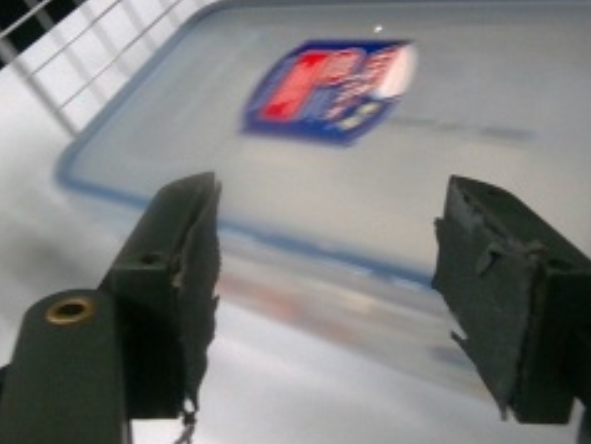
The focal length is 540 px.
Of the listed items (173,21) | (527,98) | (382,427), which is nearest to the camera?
(382,427)

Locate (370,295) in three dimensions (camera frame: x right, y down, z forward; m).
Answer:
(0.030, 0.029, 0.222)

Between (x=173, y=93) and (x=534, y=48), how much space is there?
8.30 inches

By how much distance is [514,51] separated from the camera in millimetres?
266

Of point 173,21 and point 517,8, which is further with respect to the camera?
point 173,21

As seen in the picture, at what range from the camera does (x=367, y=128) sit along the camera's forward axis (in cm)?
26.3

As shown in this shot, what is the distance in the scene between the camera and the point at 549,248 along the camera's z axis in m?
0.079

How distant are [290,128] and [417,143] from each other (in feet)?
0.228

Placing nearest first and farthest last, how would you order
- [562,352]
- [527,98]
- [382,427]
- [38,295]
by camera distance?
[562,352], [382,427], [527,98], [38,295]

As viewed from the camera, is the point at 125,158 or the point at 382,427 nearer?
the point at 382,427

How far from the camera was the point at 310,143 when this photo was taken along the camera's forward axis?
0.270 metres

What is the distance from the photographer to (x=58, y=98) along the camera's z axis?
0.422 m

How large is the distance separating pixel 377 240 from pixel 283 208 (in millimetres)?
50

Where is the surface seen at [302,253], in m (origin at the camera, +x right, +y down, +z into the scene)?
(0.003, 0.013, 0.233)

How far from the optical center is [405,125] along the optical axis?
25.6 cm

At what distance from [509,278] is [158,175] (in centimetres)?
24.0

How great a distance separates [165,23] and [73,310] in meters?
0.429

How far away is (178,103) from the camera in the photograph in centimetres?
33.3

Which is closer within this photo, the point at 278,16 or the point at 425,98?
the point at 425,98

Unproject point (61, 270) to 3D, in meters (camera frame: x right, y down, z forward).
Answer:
(-0.127, 0.026, 0.290)

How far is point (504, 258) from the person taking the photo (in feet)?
0.273

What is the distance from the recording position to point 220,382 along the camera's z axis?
0.218m
